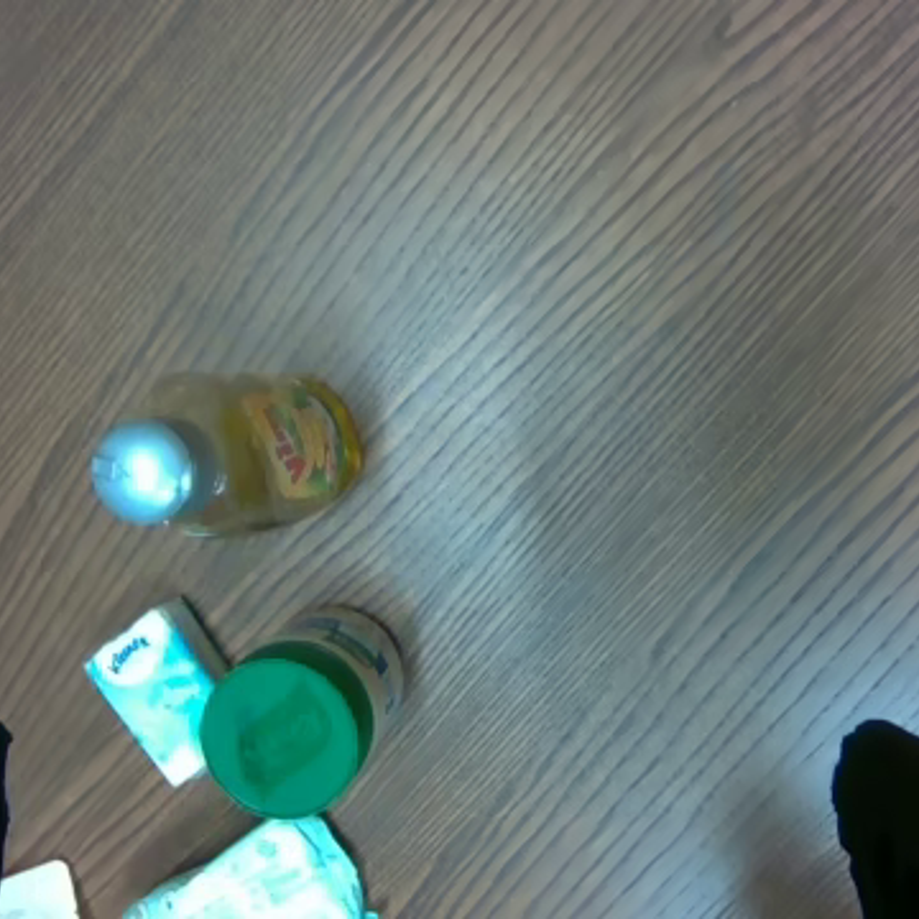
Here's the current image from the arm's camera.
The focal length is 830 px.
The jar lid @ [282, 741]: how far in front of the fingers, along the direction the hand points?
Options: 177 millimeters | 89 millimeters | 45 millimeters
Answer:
177 millimeters
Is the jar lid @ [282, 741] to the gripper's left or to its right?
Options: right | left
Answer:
left
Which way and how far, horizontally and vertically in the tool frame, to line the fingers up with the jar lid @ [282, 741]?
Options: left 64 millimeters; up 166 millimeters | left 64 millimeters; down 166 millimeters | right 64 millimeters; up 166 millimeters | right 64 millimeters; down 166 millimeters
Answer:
left 64 millimeters; down 166 millimeters
